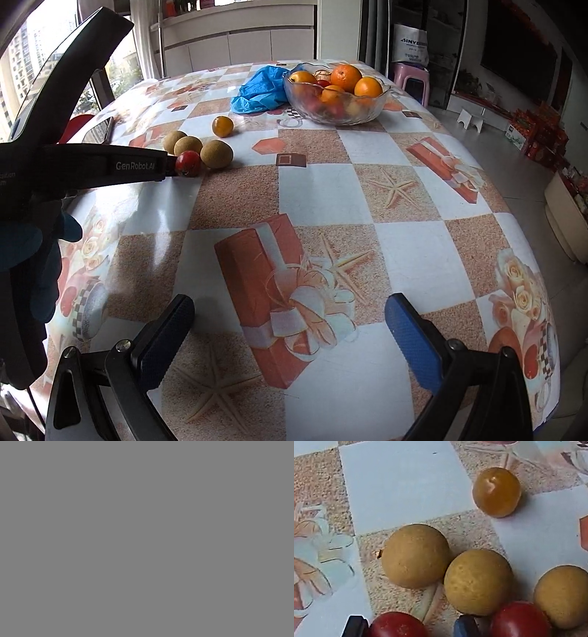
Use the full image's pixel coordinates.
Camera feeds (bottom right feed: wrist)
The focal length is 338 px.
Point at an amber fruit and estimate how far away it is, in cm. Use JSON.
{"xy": [497, 492], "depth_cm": 14.7}
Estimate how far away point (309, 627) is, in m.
0.131
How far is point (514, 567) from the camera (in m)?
0.144
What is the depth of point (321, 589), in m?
0.141
